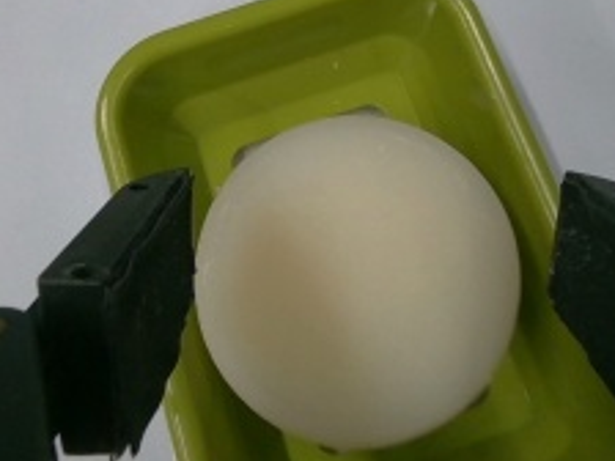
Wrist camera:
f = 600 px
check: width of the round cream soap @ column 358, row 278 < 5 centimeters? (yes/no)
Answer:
no
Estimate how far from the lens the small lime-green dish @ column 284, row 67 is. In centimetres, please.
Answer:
about 15.4 centimeters
